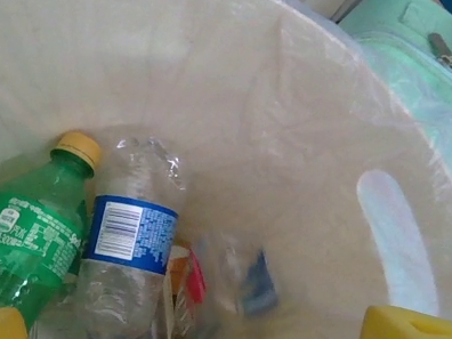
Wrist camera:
Operator: If the gripper's lateral error is its position minus the bottle at (18, 252)'s, with leftward positive in the camera view, is that error positive or negative?
Robot: negative
Operator: To set a sponge in the same half of the image as the bottle at (18, 252), should the robot put it in the right or left half?
Robot: left
